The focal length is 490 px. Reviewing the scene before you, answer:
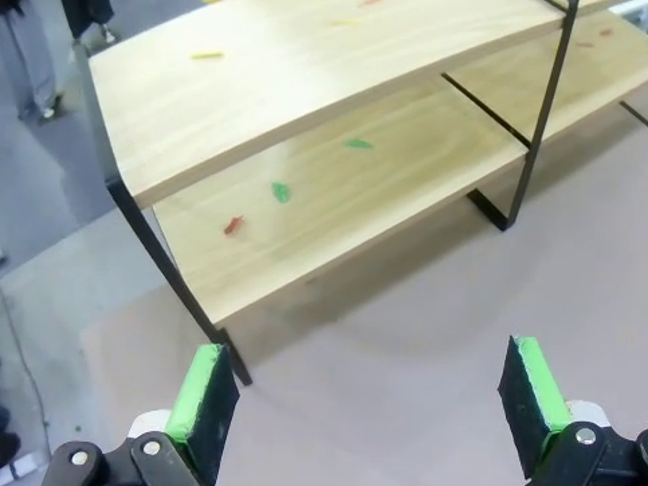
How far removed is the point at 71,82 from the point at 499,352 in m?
2.76

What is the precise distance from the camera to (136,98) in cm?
34.7

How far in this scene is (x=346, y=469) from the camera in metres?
0.50

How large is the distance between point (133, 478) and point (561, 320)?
0.59m

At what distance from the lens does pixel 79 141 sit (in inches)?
84.90

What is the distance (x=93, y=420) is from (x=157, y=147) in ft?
4.66

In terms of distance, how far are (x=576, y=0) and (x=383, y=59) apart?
0.653ft

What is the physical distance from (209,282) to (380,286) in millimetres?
244

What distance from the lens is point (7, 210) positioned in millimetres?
1967

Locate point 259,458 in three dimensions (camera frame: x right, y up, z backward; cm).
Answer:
(-7.6, -24.6, -51.9)

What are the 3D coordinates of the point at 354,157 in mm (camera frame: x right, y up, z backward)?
(34, 95, -537)

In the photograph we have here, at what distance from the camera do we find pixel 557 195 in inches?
26.51

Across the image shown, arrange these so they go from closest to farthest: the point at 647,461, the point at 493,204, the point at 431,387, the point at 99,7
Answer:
the point at 647,461 → the point at 431,387 → the point at 493,204 → the point at 99,7

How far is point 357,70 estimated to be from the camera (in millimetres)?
336

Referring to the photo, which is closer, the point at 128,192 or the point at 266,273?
the point at 128,192

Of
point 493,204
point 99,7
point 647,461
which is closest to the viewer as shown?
point 647,461

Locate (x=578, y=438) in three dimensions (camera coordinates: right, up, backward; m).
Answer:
(0.053, -0.042, -0.087)

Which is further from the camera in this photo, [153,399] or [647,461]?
[153,399]

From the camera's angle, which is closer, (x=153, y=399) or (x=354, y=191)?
(x=354, y=191)

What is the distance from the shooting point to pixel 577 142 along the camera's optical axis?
2.387ft

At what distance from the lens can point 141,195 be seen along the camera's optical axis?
29.3cm

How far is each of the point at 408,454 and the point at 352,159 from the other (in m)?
0.34

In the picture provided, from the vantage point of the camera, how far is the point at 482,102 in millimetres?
570
